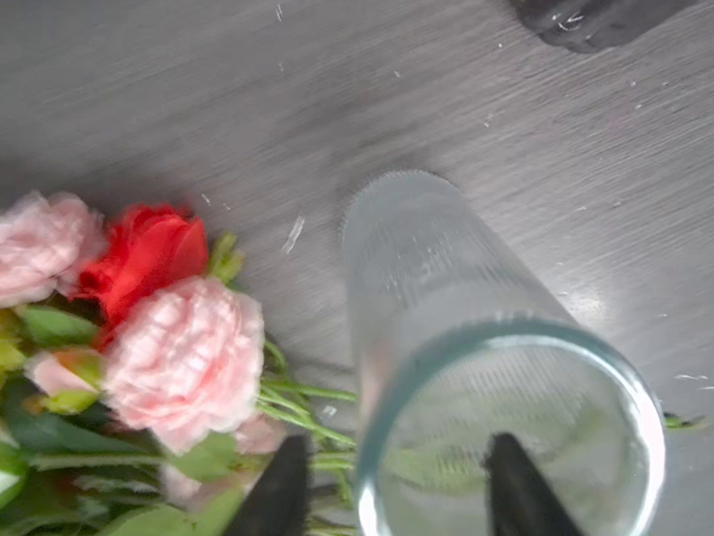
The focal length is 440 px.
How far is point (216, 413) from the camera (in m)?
0.213
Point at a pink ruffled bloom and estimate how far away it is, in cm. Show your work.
Location: (188, 348)
Endpoints: (122, 324), (255, 399)
Apparent size = sqrt((255 - 122)**2 + (399 - 324)**2) = 153 px
Real size ~ 7.3 cm
Depth = focal length * real size / apparent size = 440 * 7.3 / 153 = 21.0 cm
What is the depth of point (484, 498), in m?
0.101
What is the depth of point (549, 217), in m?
0.294
